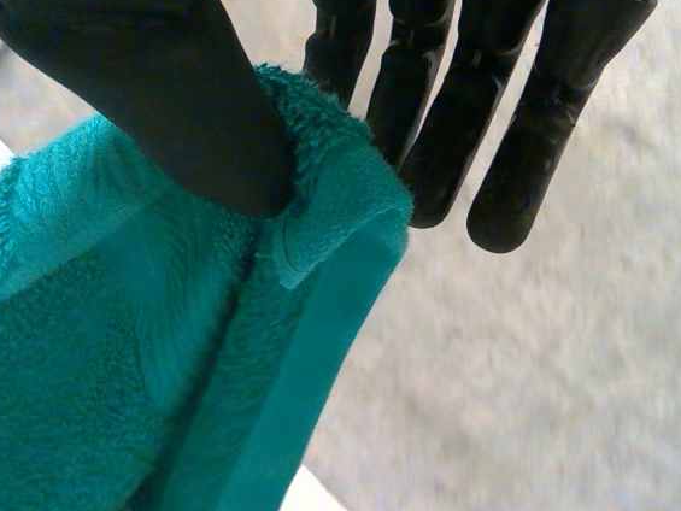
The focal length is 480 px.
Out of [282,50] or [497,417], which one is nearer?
[497,417]

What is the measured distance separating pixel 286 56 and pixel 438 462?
0.564 meters

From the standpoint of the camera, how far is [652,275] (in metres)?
0.506

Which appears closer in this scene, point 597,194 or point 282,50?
point 597,194

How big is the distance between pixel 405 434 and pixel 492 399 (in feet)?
0.371

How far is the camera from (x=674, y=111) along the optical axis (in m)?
0.506

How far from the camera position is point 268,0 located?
66.7cm

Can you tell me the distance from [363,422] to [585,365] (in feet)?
0.880

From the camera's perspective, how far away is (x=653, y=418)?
50.0 centimetres

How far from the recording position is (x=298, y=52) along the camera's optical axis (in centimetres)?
64.8

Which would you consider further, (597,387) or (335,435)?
(335,435)

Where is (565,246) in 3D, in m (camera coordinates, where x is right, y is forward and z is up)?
(0.258, 0.535, 0.010)

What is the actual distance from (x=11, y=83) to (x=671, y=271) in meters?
1.026

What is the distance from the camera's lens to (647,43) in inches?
20.32

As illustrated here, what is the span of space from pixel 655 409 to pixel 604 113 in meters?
0.329

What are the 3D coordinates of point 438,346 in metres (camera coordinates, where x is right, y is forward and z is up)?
(0.118, 0.574, -0.109)

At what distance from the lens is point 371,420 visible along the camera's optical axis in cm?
59.4

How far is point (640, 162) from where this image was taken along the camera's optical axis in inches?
20.24

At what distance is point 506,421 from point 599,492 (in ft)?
0.384

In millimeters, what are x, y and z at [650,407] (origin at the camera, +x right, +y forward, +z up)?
(332, 501, -163)

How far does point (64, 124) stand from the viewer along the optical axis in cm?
77.3
